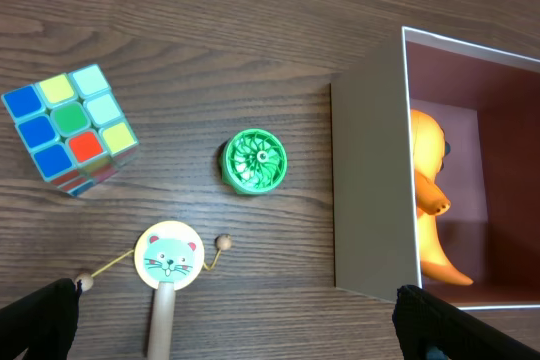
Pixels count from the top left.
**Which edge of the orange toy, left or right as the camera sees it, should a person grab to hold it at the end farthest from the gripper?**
right

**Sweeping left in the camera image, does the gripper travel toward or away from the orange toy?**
away from

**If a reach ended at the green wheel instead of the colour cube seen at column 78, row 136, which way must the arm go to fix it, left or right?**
left

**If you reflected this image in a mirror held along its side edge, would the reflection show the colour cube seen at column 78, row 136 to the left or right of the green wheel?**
right

